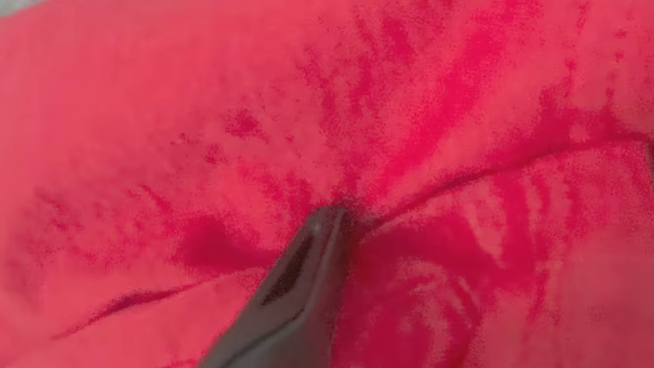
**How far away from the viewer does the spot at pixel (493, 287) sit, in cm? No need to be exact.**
9 cm.

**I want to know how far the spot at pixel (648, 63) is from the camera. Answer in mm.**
70 mm.

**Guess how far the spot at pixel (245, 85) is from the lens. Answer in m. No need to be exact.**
0.10 m.

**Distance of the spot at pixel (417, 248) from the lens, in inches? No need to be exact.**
4 in.

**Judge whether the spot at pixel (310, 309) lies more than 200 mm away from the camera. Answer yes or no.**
No.

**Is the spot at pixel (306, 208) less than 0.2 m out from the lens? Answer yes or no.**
Yes.

